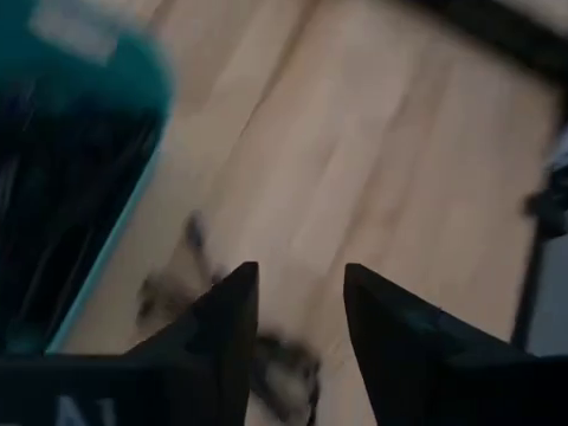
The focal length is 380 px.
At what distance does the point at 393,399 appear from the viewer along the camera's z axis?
75 millimetres

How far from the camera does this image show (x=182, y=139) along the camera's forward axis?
0.373 meters

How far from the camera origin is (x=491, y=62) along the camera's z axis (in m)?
0.507

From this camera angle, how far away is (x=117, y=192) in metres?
0.288

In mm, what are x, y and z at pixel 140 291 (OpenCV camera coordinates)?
(-124, 68, 324)

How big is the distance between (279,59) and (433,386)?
417mm

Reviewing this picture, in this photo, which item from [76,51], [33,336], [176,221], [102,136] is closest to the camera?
[33,336]

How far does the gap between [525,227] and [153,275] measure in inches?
16.20

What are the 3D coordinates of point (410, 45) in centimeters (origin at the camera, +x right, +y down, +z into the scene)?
(15.6, -20.8, 48.0)

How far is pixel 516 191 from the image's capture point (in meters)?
0.458

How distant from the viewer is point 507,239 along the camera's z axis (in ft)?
1.430

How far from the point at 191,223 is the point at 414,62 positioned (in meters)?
0.336

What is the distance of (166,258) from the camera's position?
0.337 meters

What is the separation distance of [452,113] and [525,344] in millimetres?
270

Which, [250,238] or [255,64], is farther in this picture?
[255,64]

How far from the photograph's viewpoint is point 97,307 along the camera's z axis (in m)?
0.312

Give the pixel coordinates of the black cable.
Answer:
(281,369)

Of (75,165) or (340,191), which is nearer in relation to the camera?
(75,165)
